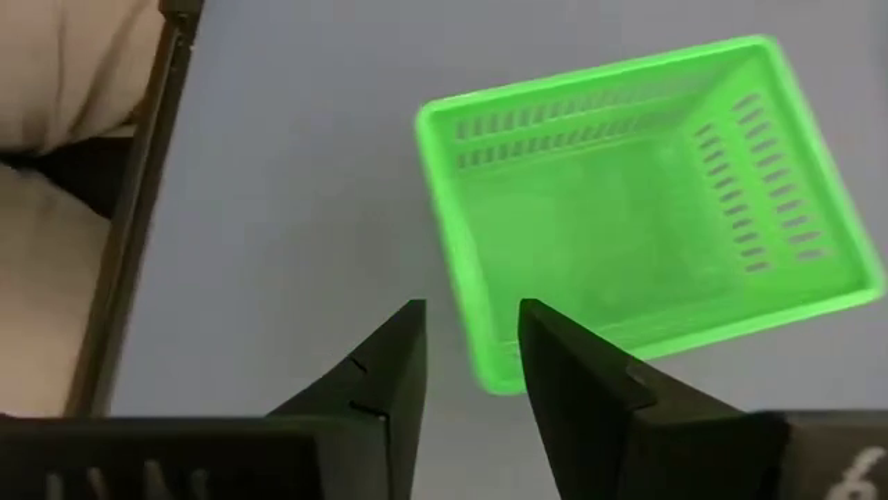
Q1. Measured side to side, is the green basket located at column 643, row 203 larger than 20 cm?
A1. no

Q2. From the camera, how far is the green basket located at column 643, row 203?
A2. about 224 mm

